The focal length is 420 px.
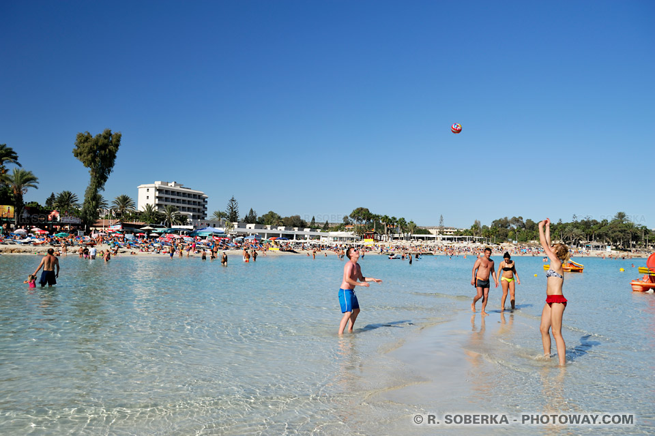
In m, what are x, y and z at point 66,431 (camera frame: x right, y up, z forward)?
(-2.48, -2.03, 4.01)

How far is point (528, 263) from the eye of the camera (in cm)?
6569

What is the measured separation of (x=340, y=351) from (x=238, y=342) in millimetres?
1968

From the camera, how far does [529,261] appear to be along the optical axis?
76.3m

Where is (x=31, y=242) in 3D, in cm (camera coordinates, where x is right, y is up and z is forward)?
(-2998, -245, 4281)

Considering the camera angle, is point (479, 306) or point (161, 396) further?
point (479, 306)

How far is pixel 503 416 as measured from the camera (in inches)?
175

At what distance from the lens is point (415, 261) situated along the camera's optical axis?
2333 inches

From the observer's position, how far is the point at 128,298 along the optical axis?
42.9 feet

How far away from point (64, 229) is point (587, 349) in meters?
62.3

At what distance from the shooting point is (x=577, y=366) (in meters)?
6.36

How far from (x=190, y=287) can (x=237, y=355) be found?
10912 mm

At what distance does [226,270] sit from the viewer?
2917 centimetres

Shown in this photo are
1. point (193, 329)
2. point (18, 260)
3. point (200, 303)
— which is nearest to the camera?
point (193, 329)

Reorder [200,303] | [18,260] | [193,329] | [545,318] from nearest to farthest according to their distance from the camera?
[545,318] → [193,329] → [200,303] → [18,260]

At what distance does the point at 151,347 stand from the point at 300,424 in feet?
13.3

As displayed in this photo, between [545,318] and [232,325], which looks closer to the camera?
[545,318]

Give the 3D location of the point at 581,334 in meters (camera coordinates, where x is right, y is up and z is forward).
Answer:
(5.41, -2.48, 8.99)

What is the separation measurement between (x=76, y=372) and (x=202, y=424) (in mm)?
2640

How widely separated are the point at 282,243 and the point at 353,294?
70226mm

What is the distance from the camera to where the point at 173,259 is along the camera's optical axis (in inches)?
1615

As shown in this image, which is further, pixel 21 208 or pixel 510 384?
pixel 21 208

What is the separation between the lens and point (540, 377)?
5.71 metres
